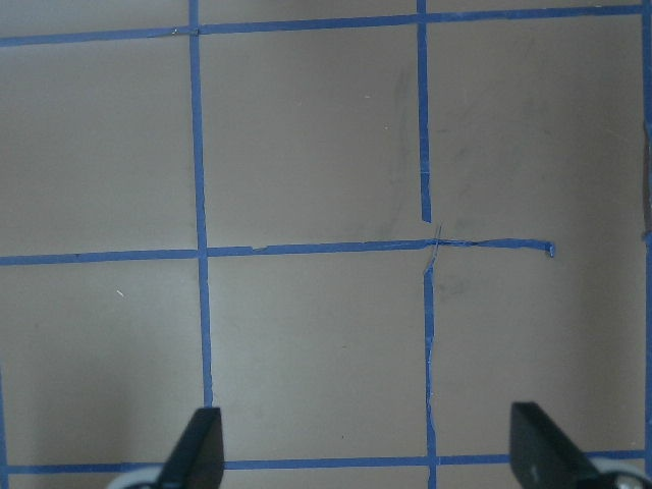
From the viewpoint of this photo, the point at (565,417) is 510 millimetres away.
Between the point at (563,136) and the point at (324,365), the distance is 351 millimetres.
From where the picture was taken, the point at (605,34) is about 489 millimetres away.
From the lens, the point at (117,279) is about 515 millimetres away.
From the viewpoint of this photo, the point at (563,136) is 495 millimetres away.
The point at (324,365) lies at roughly 514 millimetres from the camera.
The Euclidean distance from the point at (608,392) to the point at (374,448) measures 260 millimetres.
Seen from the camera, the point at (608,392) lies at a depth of 507 millimetres.
